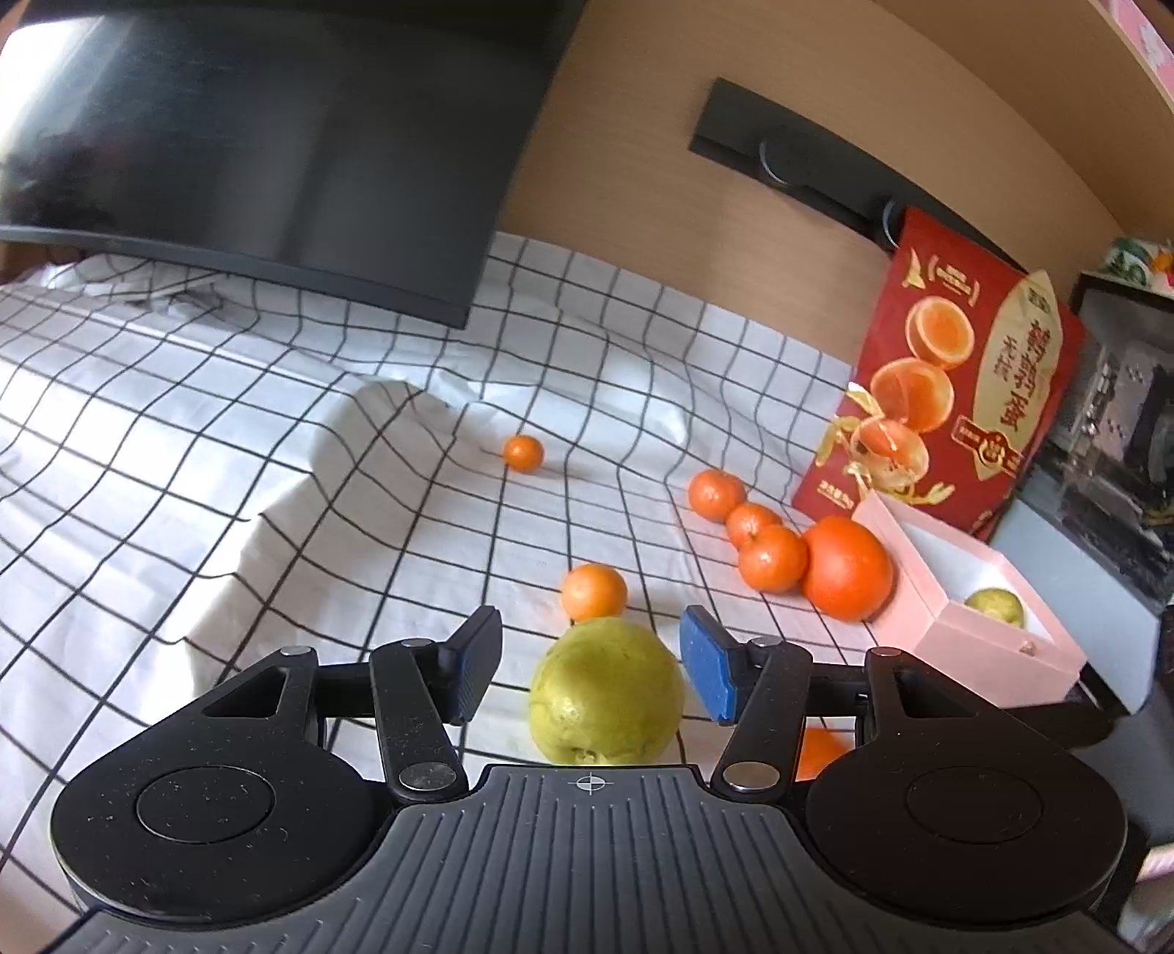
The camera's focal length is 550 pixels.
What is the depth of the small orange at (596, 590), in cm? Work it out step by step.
Actual span: about 3.4 cm
Endpoints: (560, 596), (625, 586)
Span in pixels = sqrt((625 - 560)^2 + (596 - 586)^2) = 66 px
Depth = focal length * actual span / span in pixels = 550 * 3.4 / 66 = 28.3 cm
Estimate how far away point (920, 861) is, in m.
0.040
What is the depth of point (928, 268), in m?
0.443
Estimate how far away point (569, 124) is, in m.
0.446
